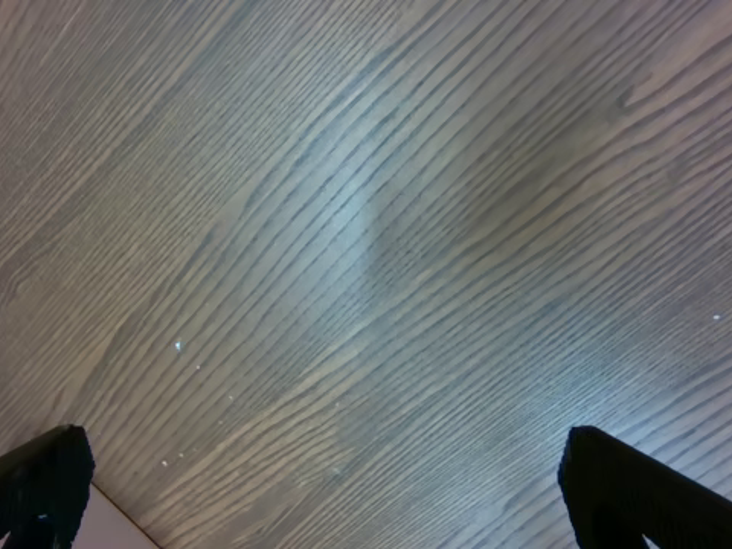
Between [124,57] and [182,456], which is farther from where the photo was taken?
[182,456]

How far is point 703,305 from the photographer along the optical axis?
0.320 metres

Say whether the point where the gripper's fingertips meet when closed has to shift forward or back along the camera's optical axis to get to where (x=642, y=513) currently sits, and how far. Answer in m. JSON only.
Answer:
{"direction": "back", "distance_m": 0.019}

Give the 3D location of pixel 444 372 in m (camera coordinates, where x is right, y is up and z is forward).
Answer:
(0.053, -0.067, 0.346)

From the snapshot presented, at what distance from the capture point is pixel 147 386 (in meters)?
0.374

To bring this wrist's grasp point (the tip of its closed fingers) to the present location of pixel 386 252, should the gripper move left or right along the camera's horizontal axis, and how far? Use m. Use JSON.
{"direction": "right", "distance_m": 0.022}

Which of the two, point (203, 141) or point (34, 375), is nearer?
point (203, 141)

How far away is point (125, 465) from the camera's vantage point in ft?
1.285

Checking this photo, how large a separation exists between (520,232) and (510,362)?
87mm

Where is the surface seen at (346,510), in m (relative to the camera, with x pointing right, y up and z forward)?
(-0.015, -0.180, 0.378)

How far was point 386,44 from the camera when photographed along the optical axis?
305 mm

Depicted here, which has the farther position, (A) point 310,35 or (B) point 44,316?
(B) point 44,316

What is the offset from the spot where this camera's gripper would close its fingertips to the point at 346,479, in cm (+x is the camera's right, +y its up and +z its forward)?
(-0.6, -12.0, 27.8)

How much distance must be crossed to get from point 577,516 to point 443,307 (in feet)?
0.803

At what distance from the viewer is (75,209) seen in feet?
1.146

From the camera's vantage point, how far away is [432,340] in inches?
13.47

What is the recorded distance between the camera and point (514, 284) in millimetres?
329

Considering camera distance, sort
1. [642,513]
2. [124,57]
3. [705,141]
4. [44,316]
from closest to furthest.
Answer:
1. [642,513]
2. [705,141]
3. [124,57]
4. [44,316]

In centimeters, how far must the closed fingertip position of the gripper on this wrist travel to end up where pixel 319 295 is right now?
25.1

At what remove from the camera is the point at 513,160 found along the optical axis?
313 millimetres

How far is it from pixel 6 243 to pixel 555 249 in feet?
1.318

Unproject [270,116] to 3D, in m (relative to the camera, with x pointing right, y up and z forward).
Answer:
(-0.063, 0.104, 0.321)

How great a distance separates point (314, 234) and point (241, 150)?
0.075m

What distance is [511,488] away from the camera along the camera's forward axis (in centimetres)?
35.9

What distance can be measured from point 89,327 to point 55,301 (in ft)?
0.111

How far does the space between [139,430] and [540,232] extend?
1.098 feet

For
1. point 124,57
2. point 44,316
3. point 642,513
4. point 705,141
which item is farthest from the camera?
point 44,316
